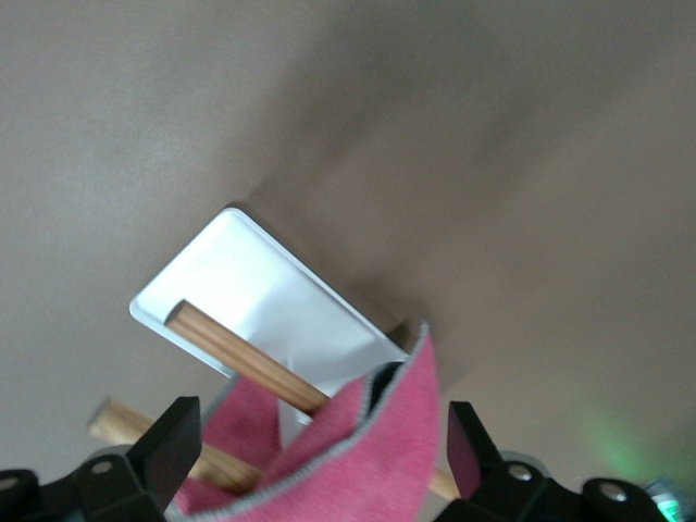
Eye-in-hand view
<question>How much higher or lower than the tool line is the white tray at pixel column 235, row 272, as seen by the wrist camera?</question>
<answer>4.6 centimetres up</answer>
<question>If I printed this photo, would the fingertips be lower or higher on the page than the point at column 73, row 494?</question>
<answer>Higher</answer>
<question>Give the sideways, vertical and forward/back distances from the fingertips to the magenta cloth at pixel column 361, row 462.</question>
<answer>1.5 centimetres to the right, then 4.3 centimetres down, then 4.7 centimetres forward</answer>
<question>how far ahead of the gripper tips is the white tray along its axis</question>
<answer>Approximately 13.0 centimetres</answer>
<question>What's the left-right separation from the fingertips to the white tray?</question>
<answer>7.0 centimetres to the left</answer>
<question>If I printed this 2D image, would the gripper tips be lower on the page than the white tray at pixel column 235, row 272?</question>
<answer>Yes</answer>
